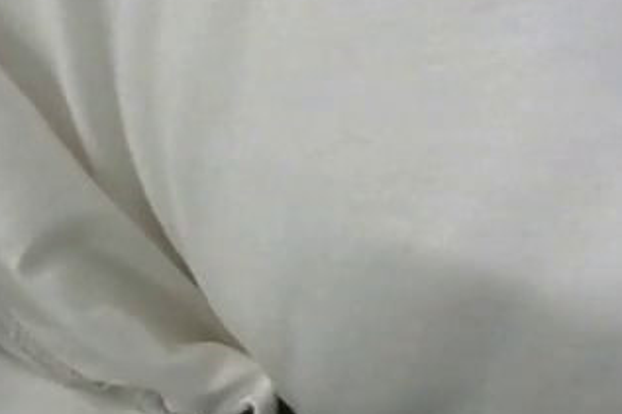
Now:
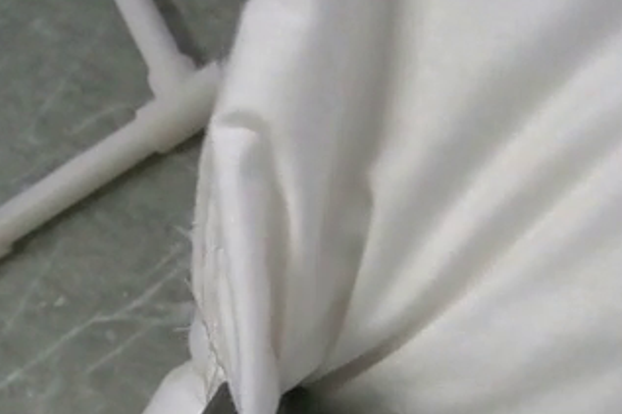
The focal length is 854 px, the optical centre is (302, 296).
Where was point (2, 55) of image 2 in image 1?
out of view
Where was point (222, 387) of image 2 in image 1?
moved
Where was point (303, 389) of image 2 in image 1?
moved
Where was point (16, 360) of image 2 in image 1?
out of view
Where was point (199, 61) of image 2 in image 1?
out of view
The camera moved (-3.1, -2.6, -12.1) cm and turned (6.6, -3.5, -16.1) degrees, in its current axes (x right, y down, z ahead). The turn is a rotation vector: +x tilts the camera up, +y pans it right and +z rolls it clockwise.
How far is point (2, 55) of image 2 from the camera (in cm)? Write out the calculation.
In image 1: out of view, so can't triangulate
Estimated depth ≈ 66.0 cm
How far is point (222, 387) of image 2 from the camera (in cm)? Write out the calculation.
In image 1: it moved, so can't triangulate
Estimated depth ≈ 13.2 cm
